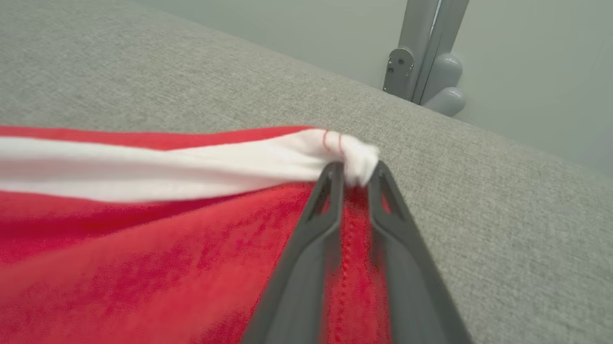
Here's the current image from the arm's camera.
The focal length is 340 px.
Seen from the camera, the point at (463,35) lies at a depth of 14.9 in.
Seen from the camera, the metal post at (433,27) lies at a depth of 15.3 in.
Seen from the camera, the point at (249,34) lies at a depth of 21.2 in.
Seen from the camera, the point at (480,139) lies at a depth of 6.5 in.
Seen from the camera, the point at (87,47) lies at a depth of 7.2 in.
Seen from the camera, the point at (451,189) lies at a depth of 5.1 in.
